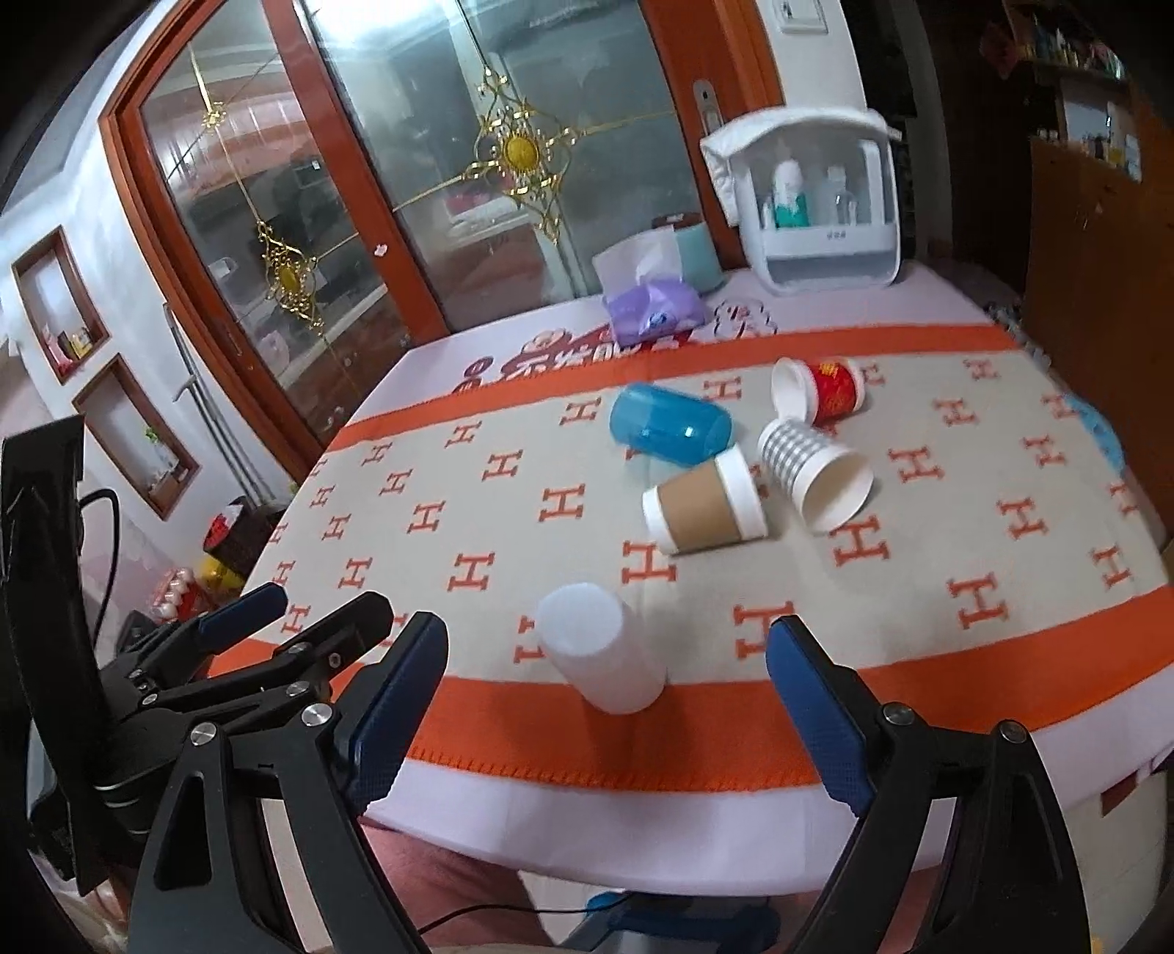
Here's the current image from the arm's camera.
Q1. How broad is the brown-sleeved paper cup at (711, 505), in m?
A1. 0.063 m

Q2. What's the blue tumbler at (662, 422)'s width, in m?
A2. 0.066 m

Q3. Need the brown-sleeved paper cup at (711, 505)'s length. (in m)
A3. 0.089 m

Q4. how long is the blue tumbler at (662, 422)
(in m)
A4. 0.120 m

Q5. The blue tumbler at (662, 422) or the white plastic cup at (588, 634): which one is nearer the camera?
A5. The white plastic cup

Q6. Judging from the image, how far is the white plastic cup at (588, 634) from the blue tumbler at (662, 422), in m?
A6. 0.242 m

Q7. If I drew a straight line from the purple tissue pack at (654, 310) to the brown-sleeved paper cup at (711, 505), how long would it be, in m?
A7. 0.405 m

